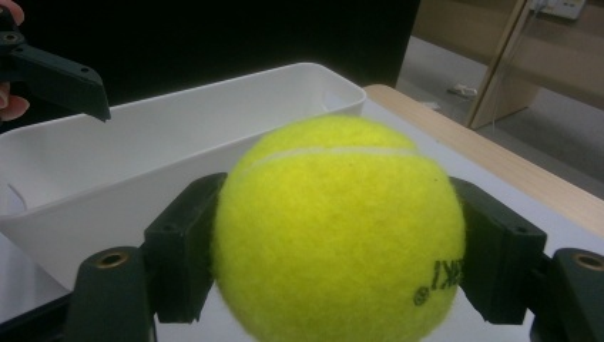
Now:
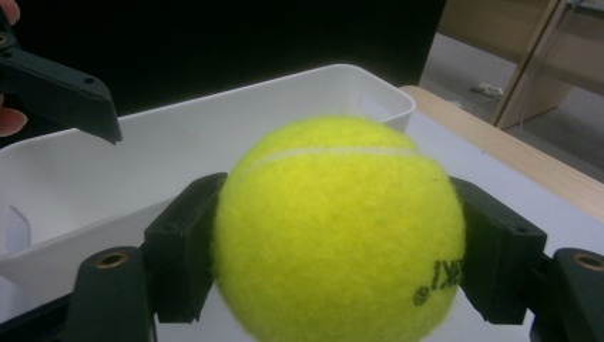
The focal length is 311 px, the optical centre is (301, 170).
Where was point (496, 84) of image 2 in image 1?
[471, 86]
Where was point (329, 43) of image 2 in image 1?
[309, 46]
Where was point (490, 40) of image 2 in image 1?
[463, 44]
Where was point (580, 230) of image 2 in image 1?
[513, 204]
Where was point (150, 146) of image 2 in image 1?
[134, 133]
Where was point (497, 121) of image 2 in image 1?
[472, 121]
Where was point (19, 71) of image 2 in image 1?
[31, 61]
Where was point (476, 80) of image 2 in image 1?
[452, 82]
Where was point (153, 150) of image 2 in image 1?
[137, 137]
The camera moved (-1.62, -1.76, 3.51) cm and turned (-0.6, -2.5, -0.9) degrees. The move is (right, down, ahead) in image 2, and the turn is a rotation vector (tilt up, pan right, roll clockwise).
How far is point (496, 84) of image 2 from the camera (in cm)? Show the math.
Same point in image 1: (471, 86)
Lens distortion: small
Without the rotation = (471, 86) rotated by (0.6, 2.5, 0.9) degrees = (491, 83)
Parallax in x = 491 - 496 = -5 px, too small to triangulate
Depth ≈ 202.0 cm
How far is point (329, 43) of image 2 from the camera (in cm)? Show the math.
Same point in image 1: (309, 46)
Lens distortion: small
Without the rotation = (309, 46) rotated by (0.6, 2.5, 0.9) degrees = (325, 42)
Parallax in x = 325 - 329 = -4 px, too small to triangulate
Depth ≈ 112.7 cm
